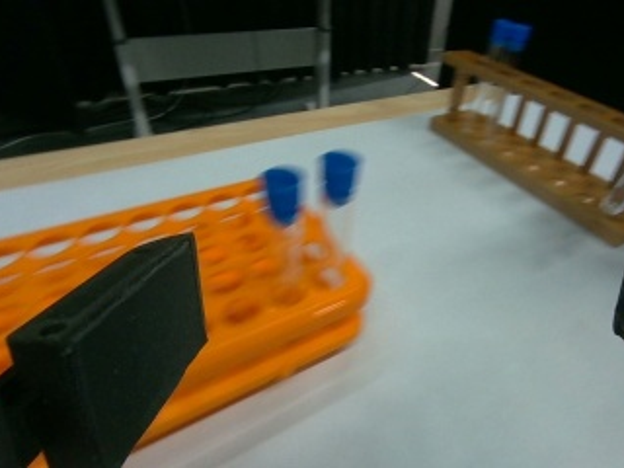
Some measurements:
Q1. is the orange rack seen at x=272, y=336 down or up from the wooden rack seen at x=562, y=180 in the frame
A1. Down

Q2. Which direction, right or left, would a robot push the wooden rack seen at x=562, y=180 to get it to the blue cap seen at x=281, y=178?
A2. Left

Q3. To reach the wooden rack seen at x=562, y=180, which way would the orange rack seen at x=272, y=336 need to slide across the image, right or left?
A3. Right

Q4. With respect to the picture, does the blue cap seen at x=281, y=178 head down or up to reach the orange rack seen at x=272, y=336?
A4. Down

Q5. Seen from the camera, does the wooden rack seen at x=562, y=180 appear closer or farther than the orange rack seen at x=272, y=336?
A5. Farther

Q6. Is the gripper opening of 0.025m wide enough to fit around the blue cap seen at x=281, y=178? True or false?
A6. True

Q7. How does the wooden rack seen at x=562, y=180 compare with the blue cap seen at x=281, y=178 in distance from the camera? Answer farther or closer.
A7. Farther

